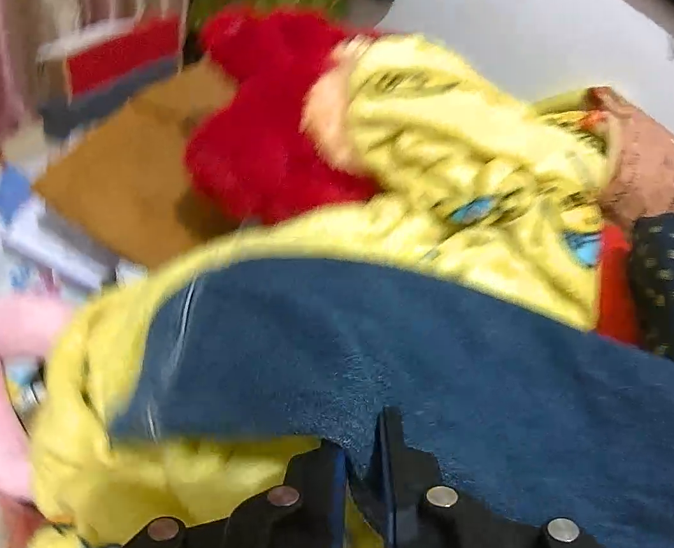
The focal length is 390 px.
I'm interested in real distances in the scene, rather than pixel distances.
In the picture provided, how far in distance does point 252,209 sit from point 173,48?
2.100ft

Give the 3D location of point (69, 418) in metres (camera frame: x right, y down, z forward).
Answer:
(-0.155, 0.076, 0.172)

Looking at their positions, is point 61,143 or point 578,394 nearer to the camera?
point 578,394

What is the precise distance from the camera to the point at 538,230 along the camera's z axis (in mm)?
230

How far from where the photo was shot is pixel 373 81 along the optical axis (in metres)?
0.269

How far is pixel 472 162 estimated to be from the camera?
0.866ft

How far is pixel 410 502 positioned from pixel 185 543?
4.8cm

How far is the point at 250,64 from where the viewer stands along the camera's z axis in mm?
280

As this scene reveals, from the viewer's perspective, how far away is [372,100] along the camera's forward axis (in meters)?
0.266

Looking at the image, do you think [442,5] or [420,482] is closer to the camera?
[420,482]

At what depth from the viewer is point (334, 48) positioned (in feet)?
0.982

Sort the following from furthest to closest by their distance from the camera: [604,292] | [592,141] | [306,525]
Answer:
[592,141], [604,292], [306,525]

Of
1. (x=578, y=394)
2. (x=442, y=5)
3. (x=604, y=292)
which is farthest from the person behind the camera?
(x=442, y=5)

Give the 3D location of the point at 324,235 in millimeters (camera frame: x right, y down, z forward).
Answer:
(-8, -24, 246)

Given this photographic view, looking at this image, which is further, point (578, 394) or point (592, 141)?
point (592, 141)

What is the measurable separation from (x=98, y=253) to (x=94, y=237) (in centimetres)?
5.7

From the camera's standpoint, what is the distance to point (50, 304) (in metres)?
0.283

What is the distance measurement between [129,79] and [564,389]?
80.7cm

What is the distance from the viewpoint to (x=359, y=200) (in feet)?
0.911

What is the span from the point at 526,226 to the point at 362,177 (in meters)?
0.121

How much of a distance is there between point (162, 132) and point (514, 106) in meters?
0.347

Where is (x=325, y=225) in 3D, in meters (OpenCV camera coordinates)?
(-0.007, -0.031, 0.251)

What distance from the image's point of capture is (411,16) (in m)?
1.182
